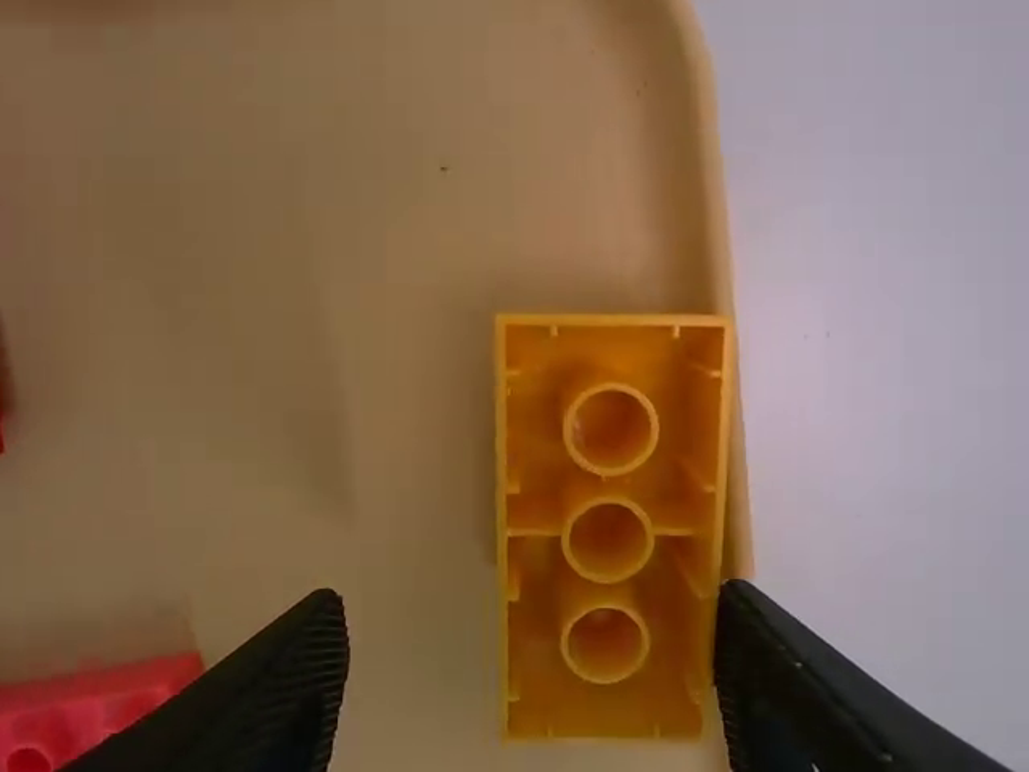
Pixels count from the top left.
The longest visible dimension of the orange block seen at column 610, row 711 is 2.5 inches.
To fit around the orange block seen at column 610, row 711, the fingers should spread 1.3 inches.
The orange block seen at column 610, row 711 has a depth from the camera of 3.7 inches.
